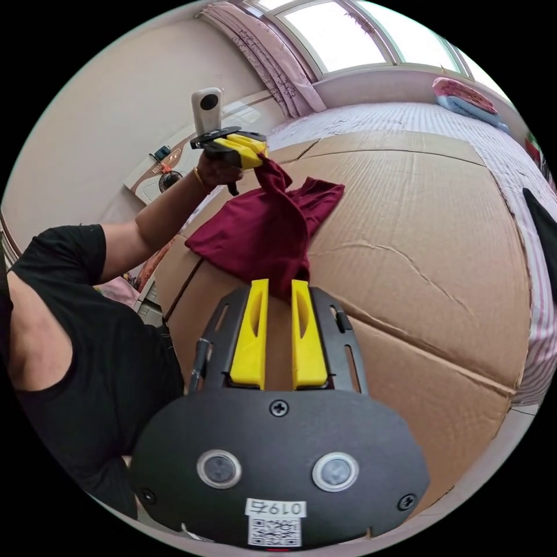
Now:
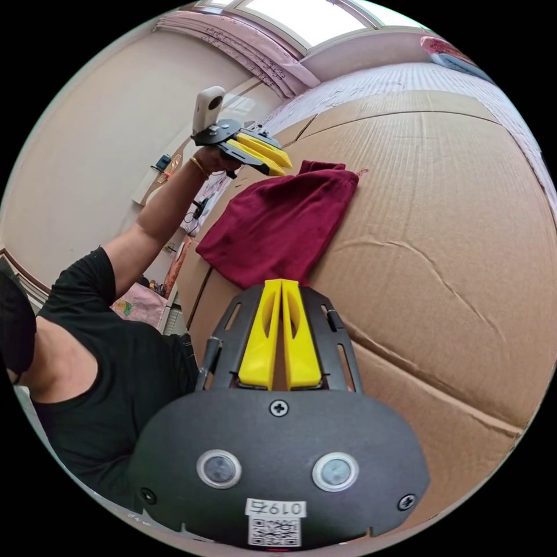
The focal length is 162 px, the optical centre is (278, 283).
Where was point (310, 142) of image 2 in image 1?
[312, 163]
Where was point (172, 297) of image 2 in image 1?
[145, 291]
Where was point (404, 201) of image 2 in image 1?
[391, 218]
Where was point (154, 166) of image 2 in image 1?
[152, 155]
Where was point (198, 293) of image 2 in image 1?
[182, 285]
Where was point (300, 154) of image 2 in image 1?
[303, 172]
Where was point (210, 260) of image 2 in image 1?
[201, 253]
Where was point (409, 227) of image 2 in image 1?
[394, 236]
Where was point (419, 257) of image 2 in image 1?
[401, 257]
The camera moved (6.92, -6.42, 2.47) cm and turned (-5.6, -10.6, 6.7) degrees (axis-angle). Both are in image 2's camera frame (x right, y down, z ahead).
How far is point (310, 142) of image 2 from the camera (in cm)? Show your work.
In image 1: (312, 163)
Lens distortion: too large to triangulate
Estimated depth ≈ 54.5 cm
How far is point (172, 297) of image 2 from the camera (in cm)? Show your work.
In image 1: (145, 291)
Lens distortion: too large to triangulate
Estimated depth ≈ 158.6 cm
